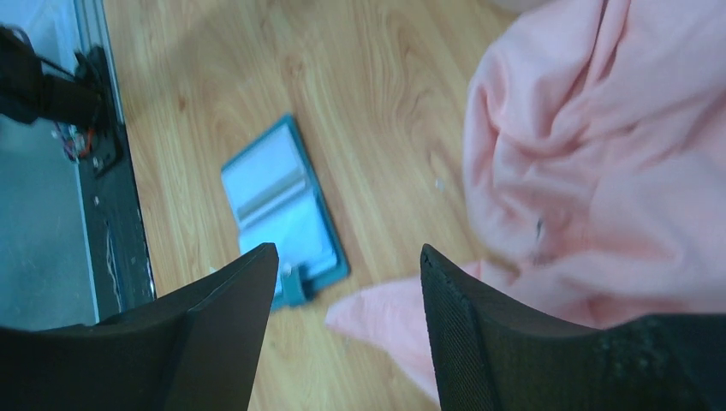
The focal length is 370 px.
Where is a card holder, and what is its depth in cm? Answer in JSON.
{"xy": [270, 184], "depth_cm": 33.8}
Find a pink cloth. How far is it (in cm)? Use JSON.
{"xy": [596, 123], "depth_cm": 20.0}
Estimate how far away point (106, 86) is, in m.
0.515
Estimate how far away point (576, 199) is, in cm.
18.4
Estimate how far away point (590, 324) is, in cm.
18.9
